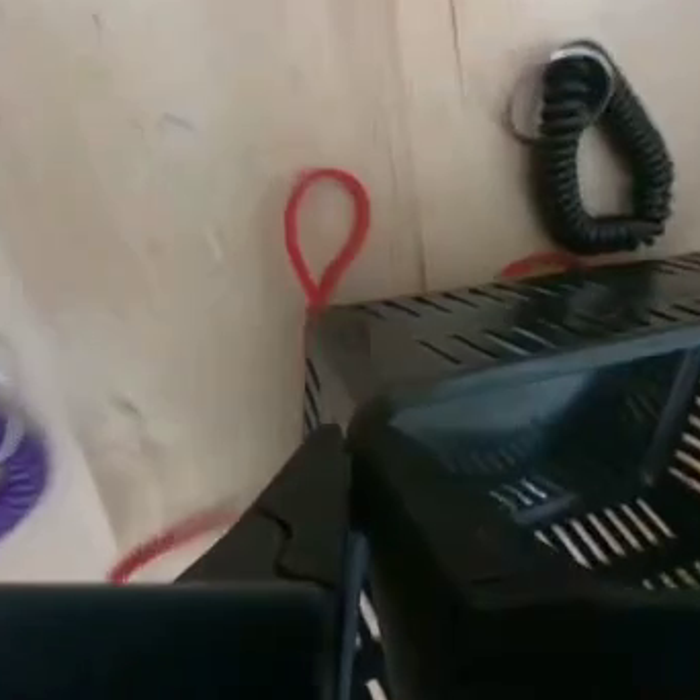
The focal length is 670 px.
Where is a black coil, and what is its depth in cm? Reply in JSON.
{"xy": [576, 78], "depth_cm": 15.8}
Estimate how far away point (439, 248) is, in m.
0.167
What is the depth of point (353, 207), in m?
0.155
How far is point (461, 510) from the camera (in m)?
0.074
